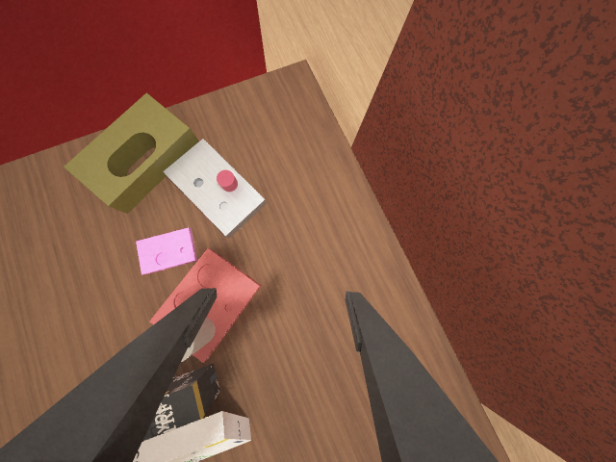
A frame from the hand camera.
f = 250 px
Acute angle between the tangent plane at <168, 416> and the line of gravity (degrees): 90
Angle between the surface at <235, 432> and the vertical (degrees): 0
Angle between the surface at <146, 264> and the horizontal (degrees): 0
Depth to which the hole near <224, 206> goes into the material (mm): 4
